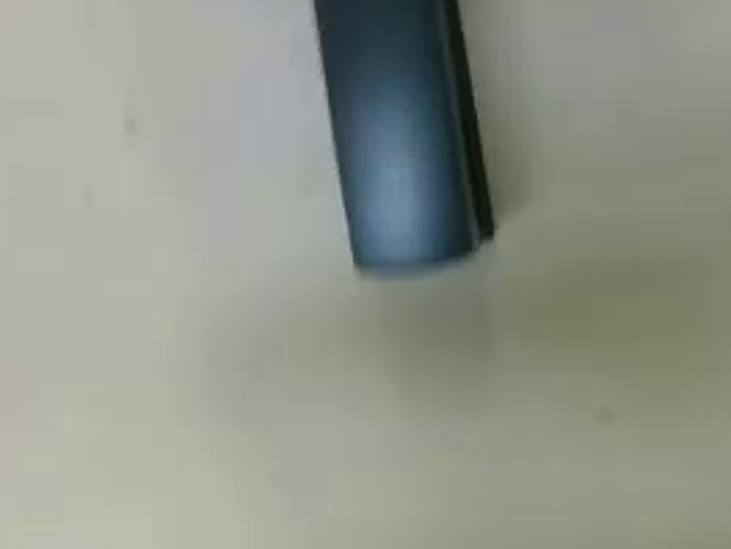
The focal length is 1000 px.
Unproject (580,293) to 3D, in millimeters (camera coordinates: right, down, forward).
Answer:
(61, 5, 277)

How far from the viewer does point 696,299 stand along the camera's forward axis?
0.273 meters

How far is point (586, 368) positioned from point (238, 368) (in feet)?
0.339

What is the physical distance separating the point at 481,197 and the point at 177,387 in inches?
4.38

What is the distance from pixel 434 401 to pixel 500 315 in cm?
3.3

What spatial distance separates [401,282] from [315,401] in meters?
0.046

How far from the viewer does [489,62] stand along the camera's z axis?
0.262 meters

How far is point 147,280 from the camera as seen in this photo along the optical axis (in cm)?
29.4

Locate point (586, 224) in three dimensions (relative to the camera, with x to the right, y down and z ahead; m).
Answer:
(0.061, -0.014, 0.271)

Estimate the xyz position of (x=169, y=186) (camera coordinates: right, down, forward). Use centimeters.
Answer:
(-5.7, -2.6, 28.4)

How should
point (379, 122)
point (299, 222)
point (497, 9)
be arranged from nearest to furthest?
point (379, 122), point (497, 9), point (299, 222)

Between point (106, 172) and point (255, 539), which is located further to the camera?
point (255, 539)

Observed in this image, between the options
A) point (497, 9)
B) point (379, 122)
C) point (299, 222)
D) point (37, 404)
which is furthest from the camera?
point (37, 404)

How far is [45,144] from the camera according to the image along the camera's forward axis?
0.286m

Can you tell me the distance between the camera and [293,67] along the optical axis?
0.270 metres

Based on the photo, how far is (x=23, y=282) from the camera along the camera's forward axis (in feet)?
0.985

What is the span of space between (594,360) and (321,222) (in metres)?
0.088

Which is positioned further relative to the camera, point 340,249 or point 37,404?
point 37,404

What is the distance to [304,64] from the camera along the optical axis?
269 millimetres

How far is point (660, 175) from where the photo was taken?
26.5 centimetres

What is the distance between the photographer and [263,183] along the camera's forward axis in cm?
28.0

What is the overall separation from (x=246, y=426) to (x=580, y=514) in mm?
107
